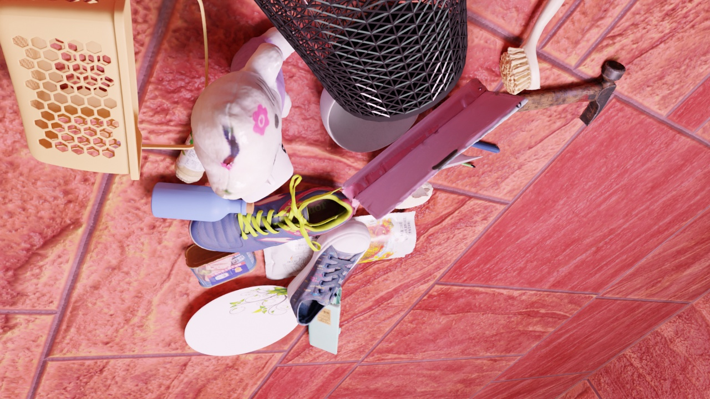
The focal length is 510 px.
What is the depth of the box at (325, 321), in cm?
106.1
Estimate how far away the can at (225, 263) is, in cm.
81.3
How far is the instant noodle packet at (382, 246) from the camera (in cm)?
90.8
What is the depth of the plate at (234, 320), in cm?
98.0
